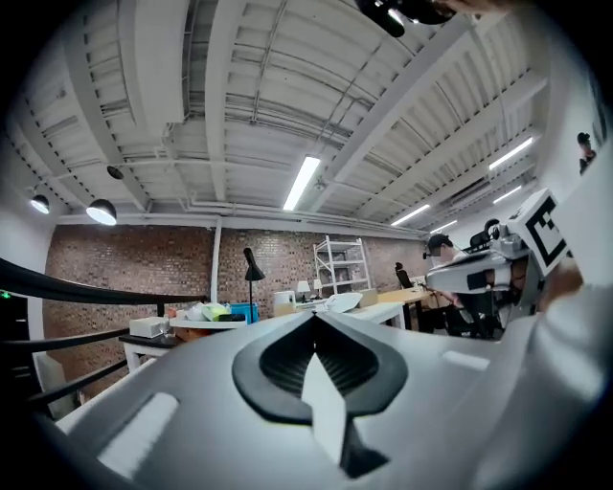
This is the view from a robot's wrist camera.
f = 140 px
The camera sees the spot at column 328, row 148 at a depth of 2.068 meters.
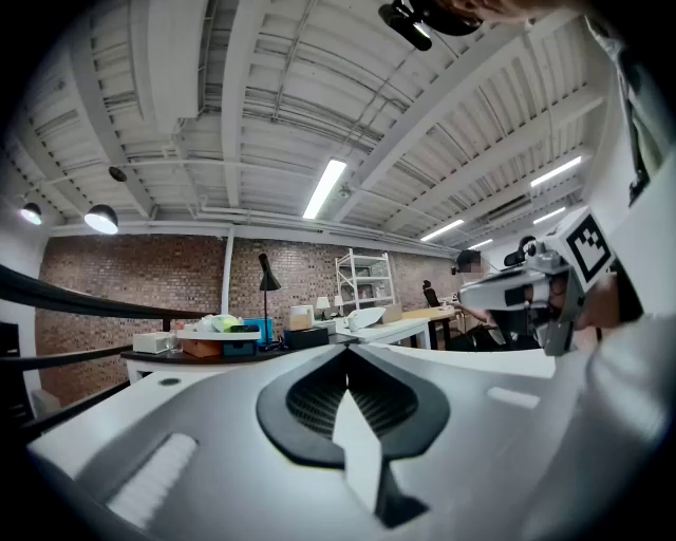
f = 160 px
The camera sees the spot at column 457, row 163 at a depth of 2.135 meters.
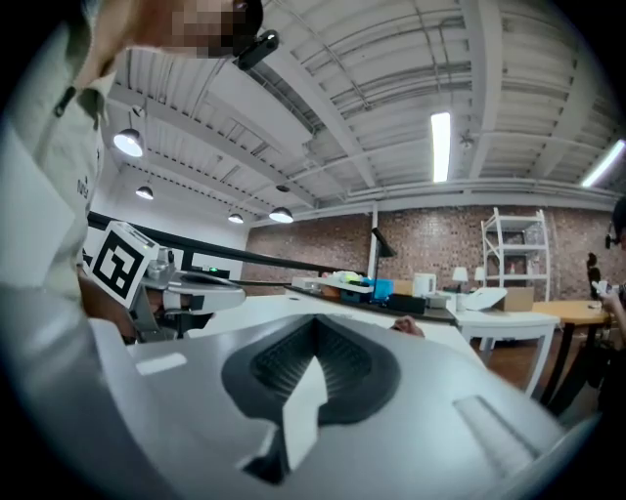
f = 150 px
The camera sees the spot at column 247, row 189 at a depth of 4.102 meters.
